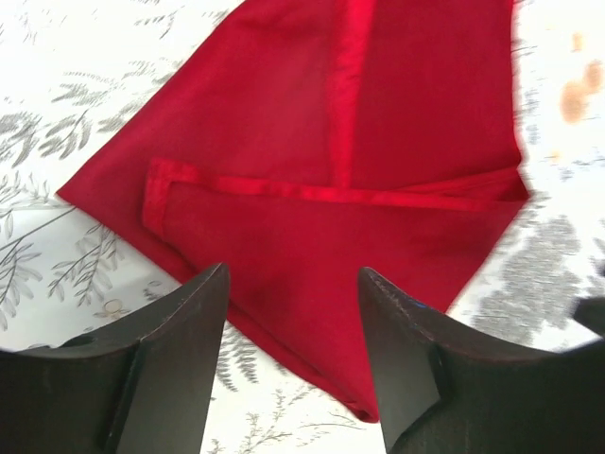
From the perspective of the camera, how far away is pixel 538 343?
0.320 meters

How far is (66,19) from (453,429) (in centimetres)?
21.4

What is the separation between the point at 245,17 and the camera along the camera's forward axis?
0.626ft

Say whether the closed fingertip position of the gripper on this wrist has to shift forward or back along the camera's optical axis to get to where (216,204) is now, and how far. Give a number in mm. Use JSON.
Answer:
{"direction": "forward", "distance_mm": 43}

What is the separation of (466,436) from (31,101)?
0.202 m

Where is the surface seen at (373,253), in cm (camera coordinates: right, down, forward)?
(5.1, 1.5, 24.1)

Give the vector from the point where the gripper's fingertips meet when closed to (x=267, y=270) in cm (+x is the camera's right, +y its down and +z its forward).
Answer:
(-1.4, 0.5, 5.9)

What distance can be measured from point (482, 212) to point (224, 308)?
215mm

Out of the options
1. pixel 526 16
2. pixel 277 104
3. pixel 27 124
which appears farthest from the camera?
pixel 526 16

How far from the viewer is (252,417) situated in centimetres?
21.5

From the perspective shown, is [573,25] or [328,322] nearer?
[328,322]

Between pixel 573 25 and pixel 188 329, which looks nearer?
pixel 188 329

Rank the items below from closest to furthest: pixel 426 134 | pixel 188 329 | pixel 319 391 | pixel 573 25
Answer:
pixel 188 329 < pixel 319 391 < pixel 426 134 < pixel 573 25

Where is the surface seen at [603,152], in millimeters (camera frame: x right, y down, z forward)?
(293, -74, 348)

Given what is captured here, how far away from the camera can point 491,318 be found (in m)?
0.294

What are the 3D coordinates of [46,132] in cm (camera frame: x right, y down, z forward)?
(-11.3, -4.5, 16.7)

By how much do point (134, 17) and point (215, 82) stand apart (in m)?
0.048

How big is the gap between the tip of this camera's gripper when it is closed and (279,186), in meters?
0.075

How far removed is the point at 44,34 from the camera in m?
0.165

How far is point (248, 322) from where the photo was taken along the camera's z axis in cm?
20.2

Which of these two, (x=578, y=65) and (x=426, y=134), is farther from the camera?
(x=578, y=65)

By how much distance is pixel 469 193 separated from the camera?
10.72 inches

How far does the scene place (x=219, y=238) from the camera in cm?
19.3

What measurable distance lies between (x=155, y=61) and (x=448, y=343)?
0.185 metres

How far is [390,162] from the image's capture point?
24.4 centimetres

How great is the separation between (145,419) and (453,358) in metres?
0.057

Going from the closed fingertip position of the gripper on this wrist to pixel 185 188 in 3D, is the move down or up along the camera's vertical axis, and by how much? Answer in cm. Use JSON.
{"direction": "up", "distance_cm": 3.9}
